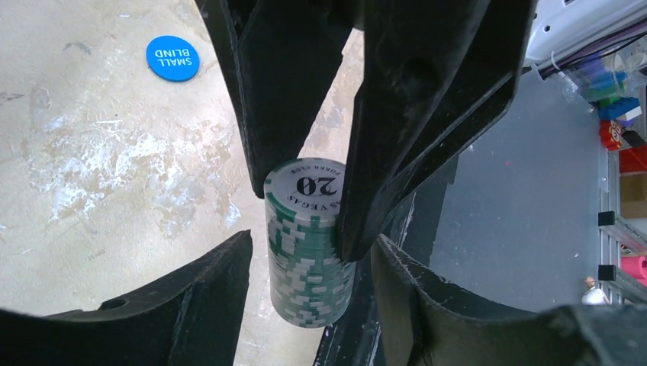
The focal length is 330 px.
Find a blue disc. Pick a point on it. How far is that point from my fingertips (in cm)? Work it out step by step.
Where the fingertips would meet: at (310, 239), depth ≈ 14.8 cm
Blue disc: at (172, 55), depth ≈ 33.3 cm
Ahead = object depth - fingertip depth = 33.3 - 14.8 = 18.5 cm
Right of the fingertips ≈ -15.3 cm
Down from the fingertips ≈ -15.8 cm
Distance = √(ahead² + right² + down²) = √(18.5² + (-15.3)² + (-15.8)²) = 28.7 cm
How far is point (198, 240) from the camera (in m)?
0.312
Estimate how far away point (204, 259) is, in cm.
10.7
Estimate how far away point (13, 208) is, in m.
0.254
